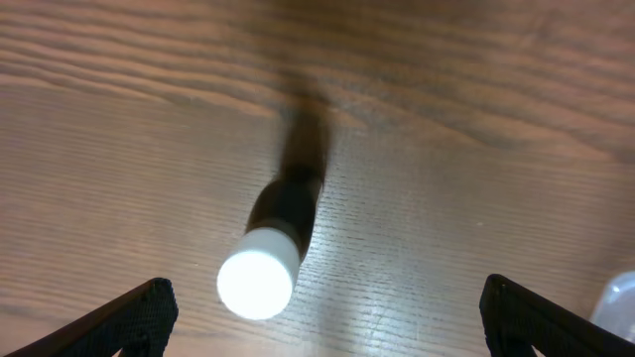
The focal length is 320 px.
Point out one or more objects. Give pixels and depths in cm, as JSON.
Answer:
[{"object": "white-capped black tube", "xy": [273, 238], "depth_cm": 12.9}]

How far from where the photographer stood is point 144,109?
224 millimetres

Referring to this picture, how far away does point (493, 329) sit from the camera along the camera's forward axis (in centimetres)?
8.8

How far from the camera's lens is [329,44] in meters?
0.205

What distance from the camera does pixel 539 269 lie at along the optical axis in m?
0.230

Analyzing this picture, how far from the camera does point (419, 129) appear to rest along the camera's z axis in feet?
0.701

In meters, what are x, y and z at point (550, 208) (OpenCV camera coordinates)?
(0.158, 0.020, 0.219)

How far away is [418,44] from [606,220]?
0.177 meters

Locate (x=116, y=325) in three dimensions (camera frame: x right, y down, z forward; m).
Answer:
(-0.045, 0.032, 0.070)

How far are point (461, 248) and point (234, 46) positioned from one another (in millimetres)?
210

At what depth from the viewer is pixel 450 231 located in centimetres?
22.9

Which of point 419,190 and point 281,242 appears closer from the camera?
point 281,242

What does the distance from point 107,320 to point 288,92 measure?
6.78 inches

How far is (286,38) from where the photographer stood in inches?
8.12

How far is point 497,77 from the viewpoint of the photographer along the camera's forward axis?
20.3 cm

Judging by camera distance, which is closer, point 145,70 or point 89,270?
point 145,70

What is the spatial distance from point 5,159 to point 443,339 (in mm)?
362
